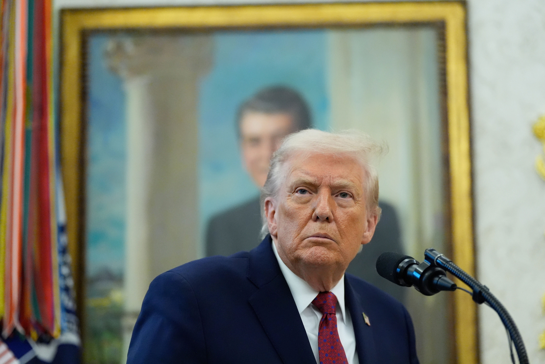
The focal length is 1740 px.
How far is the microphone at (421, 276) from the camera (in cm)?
262.0
